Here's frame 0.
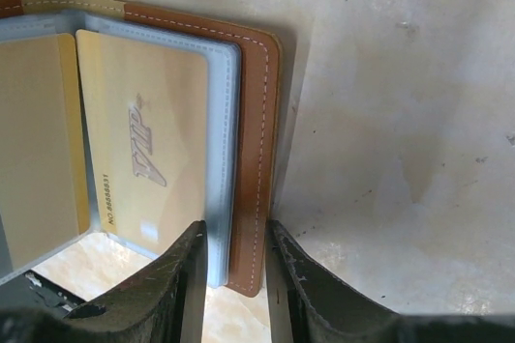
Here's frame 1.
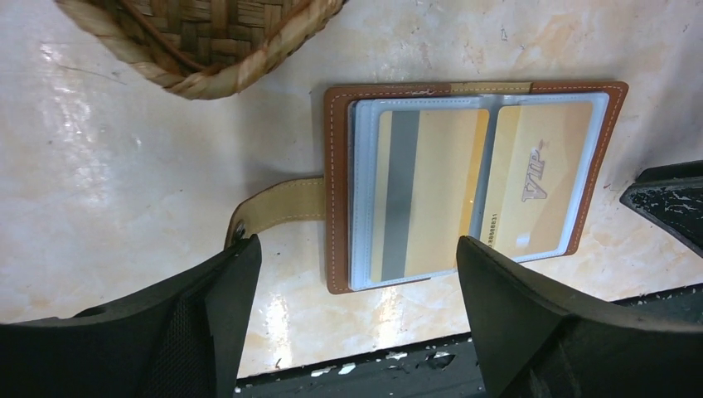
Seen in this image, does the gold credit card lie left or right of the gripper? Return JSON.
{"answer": "right"}
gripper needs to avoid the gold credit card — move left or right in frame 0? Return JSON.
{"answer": "right"}
